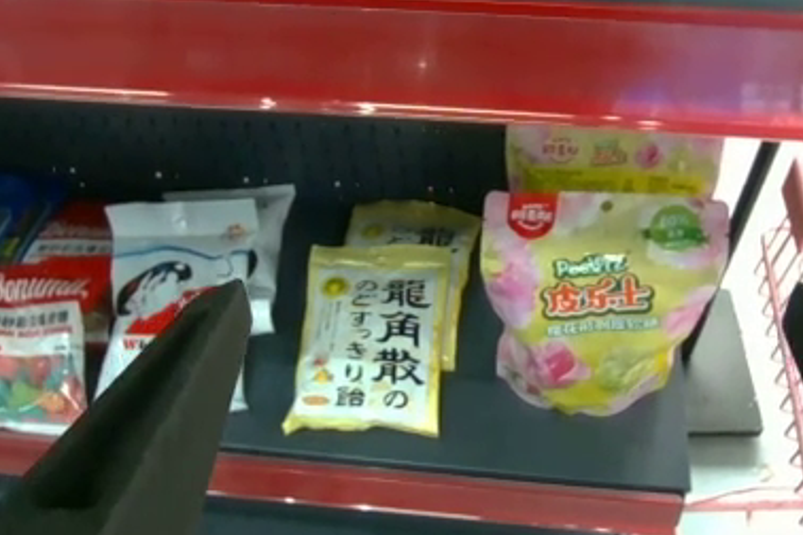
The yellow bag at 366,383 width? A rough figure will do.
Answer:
12 cm
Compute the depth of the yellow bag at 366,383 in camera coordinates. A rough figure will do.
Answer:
60 cm
